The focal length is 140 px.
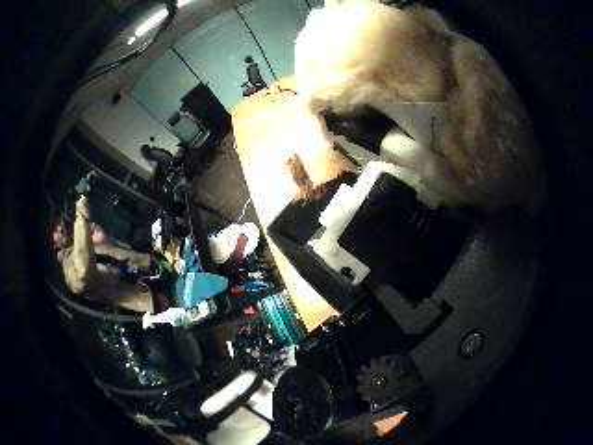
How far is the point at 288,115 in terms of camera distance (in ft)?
3.12

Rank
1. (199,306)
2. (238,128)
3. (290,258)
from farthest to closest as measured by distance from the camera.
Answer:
(238,128) > (199,306) > (290,258)

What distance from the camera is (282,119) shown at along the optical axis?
951 mm

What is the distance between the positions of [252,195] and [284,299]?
0.54 m

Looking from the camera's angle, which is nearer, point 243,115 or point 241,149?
point 241,149

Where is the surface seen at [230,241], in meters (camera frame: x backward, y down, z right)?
(-1.178, 0.216, -0.573)

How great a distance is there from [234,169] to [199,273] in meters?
2.08

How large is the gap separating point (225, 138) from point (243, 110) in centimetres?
197.6

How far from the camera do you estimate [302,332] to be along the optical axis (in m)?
0.47

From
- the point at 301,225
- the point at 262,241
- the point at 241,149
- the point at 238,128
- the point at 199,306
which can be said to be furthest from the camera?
the point at 262,241

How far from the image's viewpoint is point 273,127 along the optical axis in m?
0.94

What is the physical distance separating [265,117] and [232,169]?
142.7cm

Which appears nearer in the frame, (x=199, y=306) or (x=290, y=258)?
(x=290, y=258)

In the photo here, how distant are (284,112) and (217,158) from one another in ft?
7.36

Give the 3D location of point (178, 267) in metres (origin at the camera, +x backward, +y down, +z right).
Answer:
(-0.638, 0.294, -0.680)

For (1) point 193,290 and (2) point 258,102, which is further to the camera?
(2) point 258,102

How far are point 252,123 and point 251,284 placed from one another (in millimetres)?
1388

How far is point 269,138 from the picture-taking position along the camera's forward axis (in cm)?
89.6

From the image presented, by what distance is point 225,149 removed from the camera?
103.35 inches

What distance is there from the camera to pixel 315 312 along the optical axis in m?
0.45

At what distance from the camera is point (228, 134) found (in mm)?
2888

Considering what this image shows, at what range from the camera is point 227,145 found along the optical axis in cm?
266.7

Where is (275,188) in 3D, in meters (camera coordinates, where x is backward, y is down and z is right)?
(-0.705, -0.156, -0.098)
